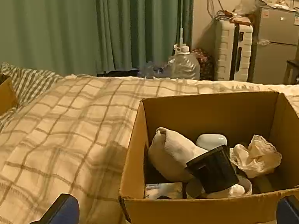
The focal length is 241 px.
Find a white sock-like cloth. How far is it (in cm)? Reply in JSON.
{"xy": [172, 153], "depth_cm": 31.3}
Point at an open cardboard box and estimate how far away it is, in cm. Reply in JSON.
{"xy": [224, 214], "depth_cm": 21.2}
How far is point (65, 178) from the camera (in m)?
0.32
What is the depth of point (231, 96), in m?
0.35
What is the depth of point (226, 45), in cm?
183.8
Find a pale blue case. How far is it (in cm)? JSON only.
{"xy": [211, 140], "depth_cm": 36.7}
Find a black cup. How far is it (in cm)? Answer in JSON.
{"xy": [212, 169], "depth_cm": 28.0}
